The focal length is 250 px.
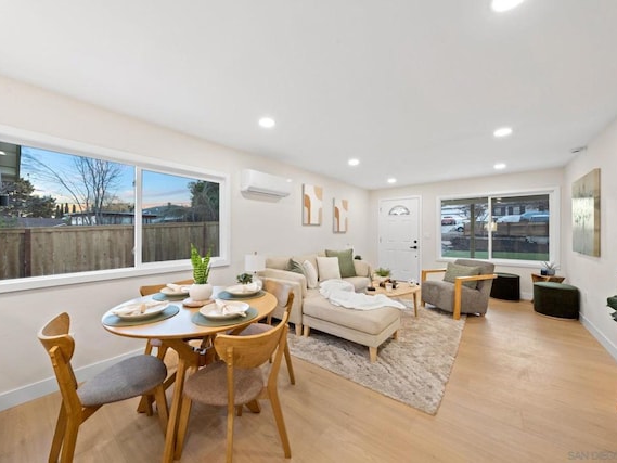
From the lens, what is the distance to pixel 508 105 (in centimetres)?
226

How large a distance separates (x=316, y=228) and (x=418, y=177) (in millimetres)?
2291

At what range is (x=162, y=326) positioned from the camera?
1403 mm

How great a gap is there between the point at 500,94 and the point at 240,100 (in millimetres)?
2118

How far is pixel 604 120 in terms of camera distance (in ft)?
8.45

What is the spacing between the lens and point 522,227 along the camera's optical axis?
16.0 ft

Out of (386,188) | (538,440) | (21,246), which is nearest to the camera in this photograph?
(538,440)

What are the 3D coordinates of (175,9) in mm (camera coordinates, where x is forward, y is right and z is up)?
(1260, -675, 1119)

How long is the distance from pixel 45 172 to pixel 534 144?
520cm

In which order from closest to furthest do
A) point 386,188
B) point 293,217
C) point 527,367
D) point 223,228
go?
point 527,367 → point 223,228 → point 293,217 → point 386,188

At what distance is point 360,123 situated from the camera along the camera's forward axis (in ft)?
8.63

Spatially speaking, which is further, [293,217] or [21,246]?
[293,217]

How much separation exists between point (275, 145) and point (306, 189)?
134 cm

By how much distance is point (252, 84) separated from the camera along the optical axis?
1.90m

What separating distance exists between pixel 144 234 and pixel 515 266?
5982mm

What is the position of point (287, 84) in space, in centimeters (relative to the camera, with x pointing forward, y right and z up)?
(191, -16, 111)

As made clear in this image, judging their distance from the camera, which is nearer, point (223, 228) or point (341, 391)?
point (341, 391)

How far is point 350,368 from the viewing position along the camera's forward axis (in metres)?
2.32

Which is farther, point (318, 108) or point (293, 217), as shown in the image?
point (293, 217)

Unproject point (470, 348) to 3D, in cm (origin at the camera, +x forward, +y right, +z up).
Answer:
(275, 171, -125)

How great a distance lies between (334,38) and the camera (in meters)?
1.46

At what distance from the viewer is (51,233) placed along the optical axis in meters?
2.09

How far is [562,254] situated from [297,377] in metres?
5.01
